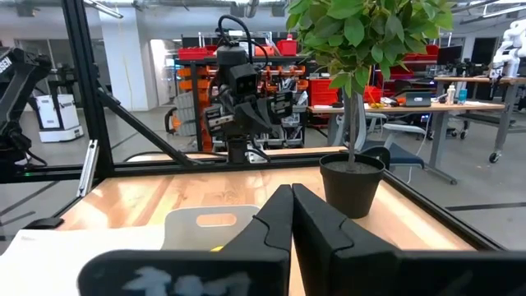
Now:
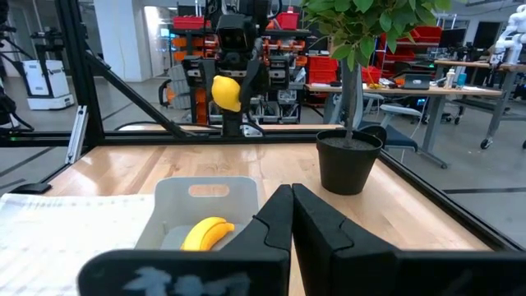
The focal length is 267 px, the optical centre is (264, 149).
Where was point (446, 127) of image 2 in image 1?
[452, 142]
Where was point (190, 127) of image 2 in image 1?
[196, 155]
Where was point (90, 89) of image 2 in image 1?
[101, 124]
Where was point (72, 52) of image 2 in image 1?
[85, 89]
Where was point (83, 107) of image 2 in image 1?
[94, 141]
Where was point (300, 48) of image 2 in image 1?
[301, 73]
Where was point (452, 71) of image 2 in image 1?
[452, 87]
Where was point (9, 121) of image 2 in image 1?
[24, 157]
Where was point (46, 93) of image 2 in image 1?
[57, 126]
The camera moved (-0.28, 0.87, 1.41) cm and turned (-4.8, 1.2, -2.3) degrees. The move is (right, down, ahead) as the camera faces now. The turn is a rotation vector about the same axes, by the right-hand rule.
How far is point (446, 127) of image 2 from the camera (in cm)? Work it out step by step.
Same point in image 1: (452, 142)
Lens distortion: small
Without the rotation = (452, 142) rotated by (4.8, -1.2, 2.3) degrees = (445, 127)
Parallax in x = 445 - 446 = -1 px, too small to triangulate
Depth ≈ 429.8 cm
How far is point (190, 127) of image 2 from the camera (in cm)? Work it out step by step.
Same point in image 1: (196, 155)
Lens distortion: small
Without the rotation = (196, 155) rotated by (4.8, -1.2, 2.3) degrees = (190, 130)
Parallax in y = 130 - 127 = 3 px, too small to triangulate
Depth ≈ 80.0 cm
